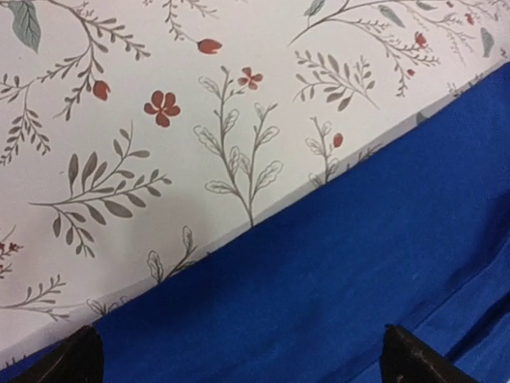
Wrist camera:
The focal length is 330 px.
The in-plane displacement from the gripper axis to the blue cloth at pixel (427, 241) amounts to 11 cm right and 2 cm down.
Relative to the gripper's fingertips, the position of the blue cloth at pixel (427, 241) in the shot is higher.
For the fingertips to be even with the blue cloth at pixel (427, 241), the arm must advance 8 cm.
